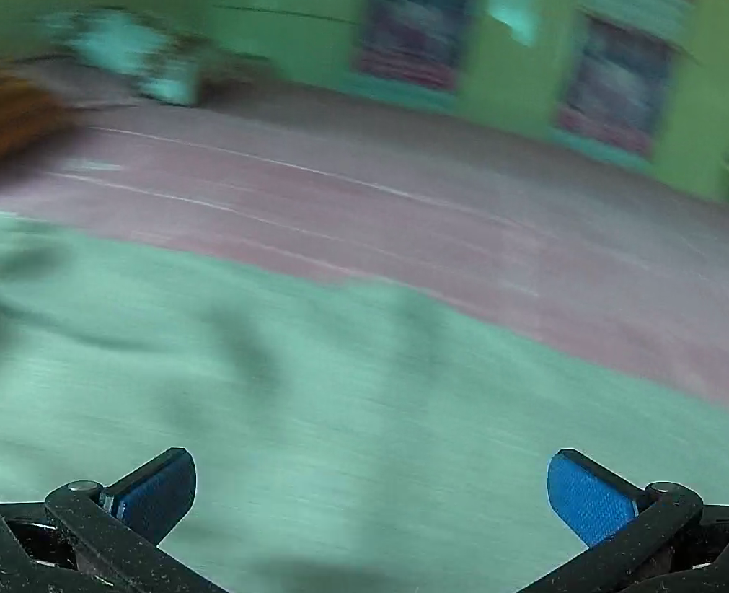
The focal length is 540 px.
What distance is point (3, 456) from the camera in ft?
0.597

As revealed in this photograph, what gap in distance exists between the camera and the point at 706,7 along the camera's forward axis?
57.69 inches

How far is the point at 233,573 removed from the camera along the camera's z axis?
170 millimetres

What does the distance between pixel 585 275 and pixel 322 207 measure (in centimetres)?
27.8

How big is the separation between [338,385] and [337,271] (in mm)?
159

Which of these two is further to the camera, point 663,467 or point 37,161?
point 37,161

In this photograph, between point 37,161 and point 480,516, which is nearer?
point 480,516

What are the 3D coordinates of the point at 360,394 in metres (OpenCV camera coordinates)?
(-0.002, 0.051, 0.278)

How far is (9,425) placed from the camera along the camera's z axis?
0.198 meters

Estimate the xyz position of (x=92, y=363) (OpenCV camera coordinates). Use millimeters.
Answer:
(-140, 33, 252)

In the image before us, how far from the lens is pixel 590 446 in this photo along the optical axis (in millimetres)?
272

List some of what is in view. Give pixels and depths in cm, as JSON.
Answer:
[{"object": "grey pants", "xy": [302, 403], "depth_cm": 26.4}, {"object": "patterned pillow", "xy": [136, 53], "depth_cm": 84.5}, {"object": "pink quilted bed", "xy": [446, 216], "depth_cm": 58.8}]

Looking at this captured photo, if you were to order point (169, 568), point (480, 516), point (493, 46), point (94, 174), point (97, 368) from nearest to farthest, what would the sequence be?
point (169, 568), point (480, 516), point (97, 368), point (94, 174), point (493, 46)

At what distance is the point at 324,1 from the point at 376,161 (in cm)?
134.3

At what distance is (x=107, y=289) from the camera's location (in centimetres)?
30.9

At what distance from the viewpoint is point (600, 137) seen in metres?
1.779

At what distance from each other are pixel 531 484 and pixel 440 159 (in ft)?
2.183

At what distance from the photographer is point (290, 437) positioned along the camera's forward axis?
0.795 ft
